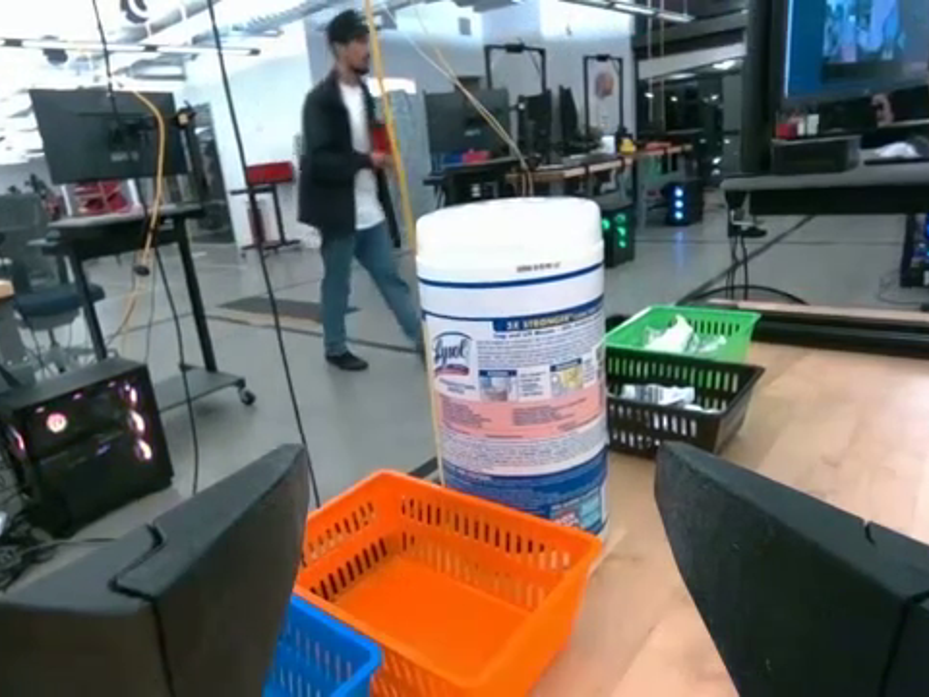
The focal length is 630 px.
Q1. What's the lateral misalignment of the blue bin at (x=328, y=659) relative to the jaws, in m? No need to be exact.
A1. That's 0.05 meters left.

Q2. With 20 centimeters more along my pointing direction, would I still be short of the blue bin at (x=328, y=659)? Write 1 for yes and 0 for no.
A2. 0

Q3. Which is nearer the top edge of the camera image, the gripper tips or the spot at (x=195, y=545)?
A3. The gripper tips are nearer the top of the camera image than the spot at (x=195, y=545).

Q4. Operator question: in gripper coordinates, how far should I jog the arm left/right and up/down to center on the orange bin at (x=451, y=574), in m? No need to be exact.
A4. It's 0.01 meters right and 0.20 meters down.

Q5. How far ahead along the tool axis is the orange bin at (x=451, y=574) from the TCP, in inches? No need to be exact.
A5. 8 inches along the approach axis.

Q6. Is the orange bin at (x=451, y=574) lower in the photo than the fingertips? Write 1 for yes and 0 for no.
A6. 1.

